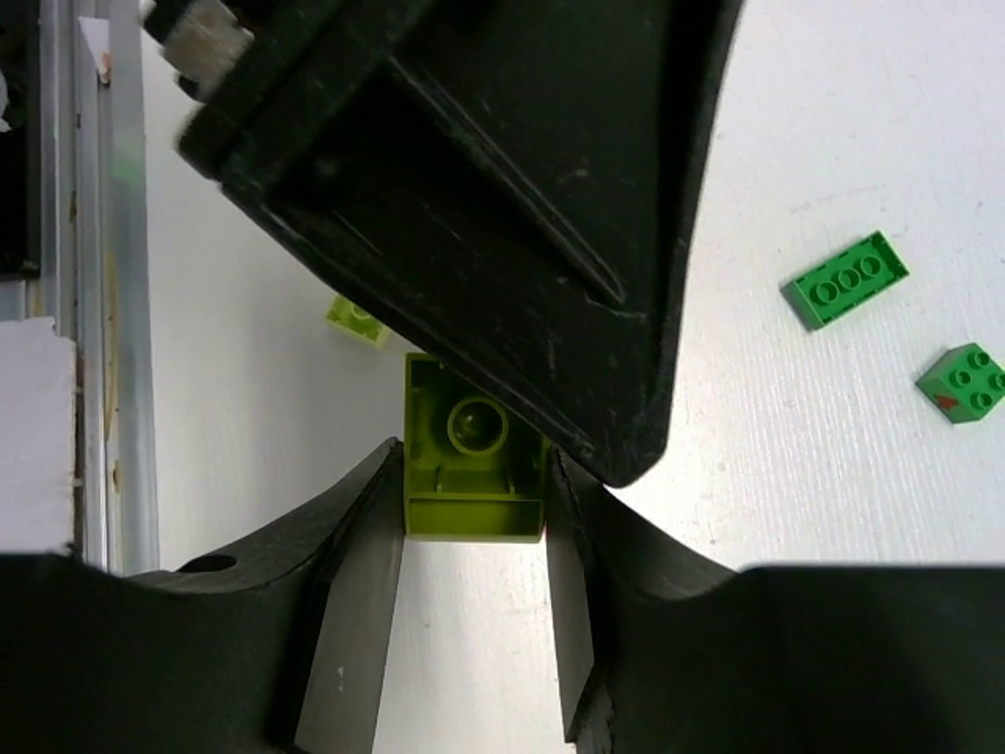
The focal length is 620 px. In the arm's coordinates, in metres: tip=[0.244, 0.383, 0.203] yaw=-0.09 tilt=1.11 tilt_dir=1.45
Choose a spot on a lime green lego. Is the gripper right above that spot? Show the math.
Lime green lego: at (475, 448)
Where the gripper would land: (477, 454)
Gap right in the image ≈ -0.001 m
Gap up in the image ≈ 0.000 m
Image right, in the arm's axes = (cos(yaw), sin(yaw)) = (cos(-0.09), sin(-0.09)) = (0.996, -0.090)
Image up, in the arm's axes = (-sin(yaw), cos(yaw)) = (0.090, 0.996)
Move = gap right × image right + gap up × image up = -0.001 × (0.996, -0.090) + 0.000 × (0.090, 0.996) = (-0.001, 0.000) m
Goal = tip + move = (0.244, 0.383) + (-0.001, 0.000) = (0.243, 0.383) m
Length of the move = √((-0.001)² + 0.000²) = 0.001 m
Lined up (within 0.02 m)? 0.001 < 0.02, so yes
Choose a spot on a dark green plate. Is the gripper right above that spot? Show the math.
Dark green plate: at (848, 280)
Where the gripper would land: (477, 454)
Gap right in the image ≈ 0.218 m
Gap up in the image ≈ 0.122 m
Image right, in the arm's axes = (cos(yaw), sin(yaw)) = (cos(-0.09), sin(-0.09)) = (0.996, -0.090)
Image up, in the arm's axes = (-sin(yaw), cos(yaw)) = (0.090, 0.996)
Move = gap right × image right + gap up × image up = 0.218 × (0.996, -0.090) + 0.122 × (0.090, 0.996) = (0.228, 0.102) m
Goal = tip + move = (0.244, 0.383) + (0.228, 0.102) = (0.472, 0.485) m
Length of the move = √(0.228² + 0.102²) = 0.250 m
Lined up (within 0.02 m)? 0.250 ≥ 0.02, so no
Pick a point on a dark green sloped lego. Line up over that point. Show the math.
Dark green sloped lego: at (964, 384)
Where the gripper would land: (477, 454)
Gap right in the image ≈ 0.270 m
Gap up in the image ≈ 0.059 m
Image right, in the arm's axes = (cos(yaw), sin(yaw)) = (cos(-0.09), sin(-0.09)) = (0.996, -0.090)
Image up, in the arm's axes = (-sin(yaw), cos(yaw)) = (0.090, 0.996)
Move = gap right × image right + gap up × image up = 0.270 × (0.996, -0.090) + 0.059 × (0.090, 0.996) = (0.274, 0.034) m
Goal = tip + move = (0.244, 0.383) + (0.274, 0.034) = (0.518, 0.417) m
Length of the move = √(0.274² + 0.034²) = 0.276 m
Lined up already (within 0.02 m)? 0.276 ≥ 0.02, so no
